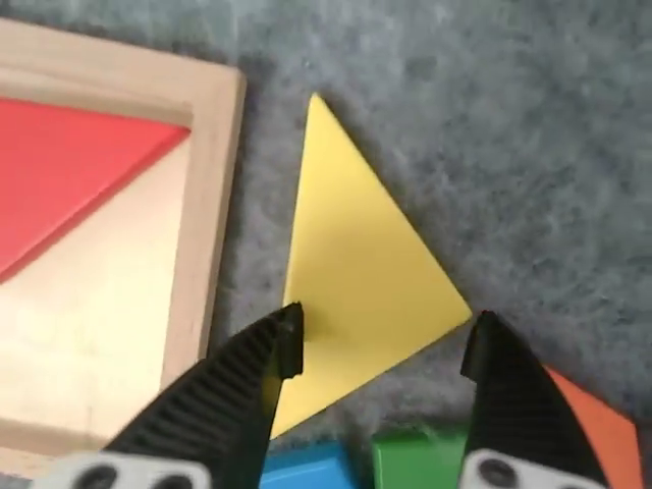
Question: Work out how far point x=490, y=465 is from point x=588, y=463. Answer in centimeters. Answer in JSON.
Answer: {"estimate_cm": 1.7}

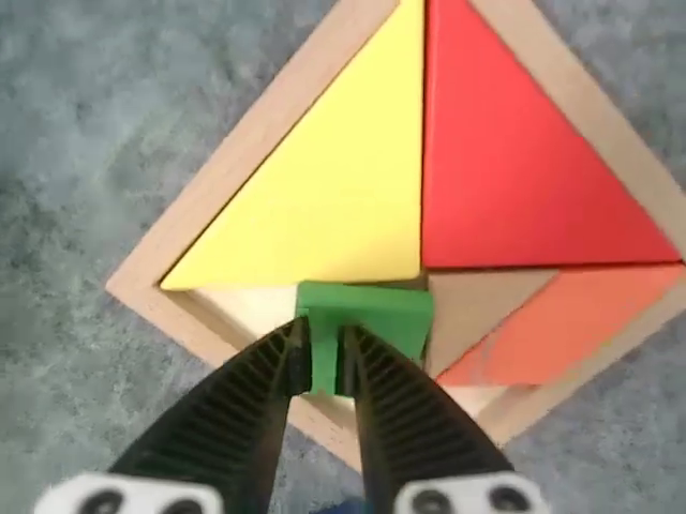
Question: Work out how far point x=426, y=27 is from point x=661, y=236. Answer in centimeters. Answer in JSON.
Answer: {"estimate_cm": 8.1}

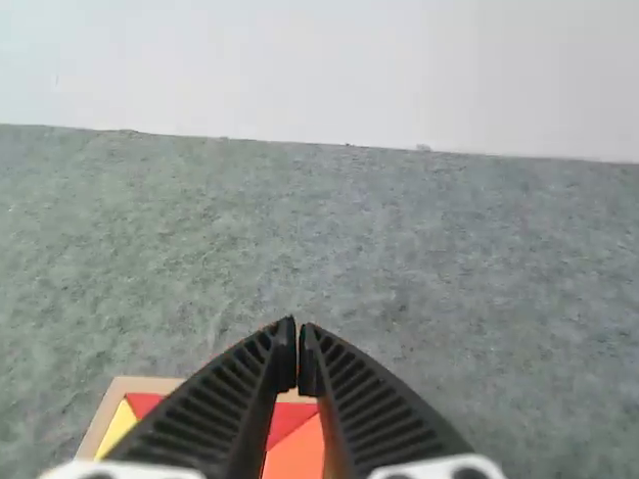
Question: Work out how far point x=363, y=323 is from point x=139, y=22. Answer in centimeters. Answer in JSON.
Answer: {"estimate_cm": 34.6}

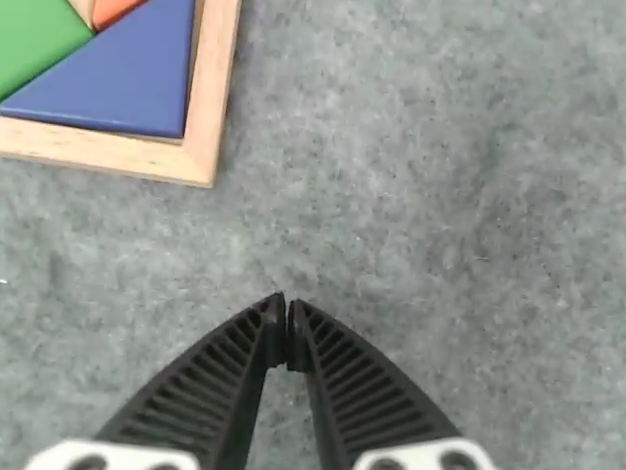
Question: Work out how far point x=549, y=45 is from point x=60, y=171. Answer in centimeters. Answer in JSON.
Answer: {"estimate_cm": 15.8}

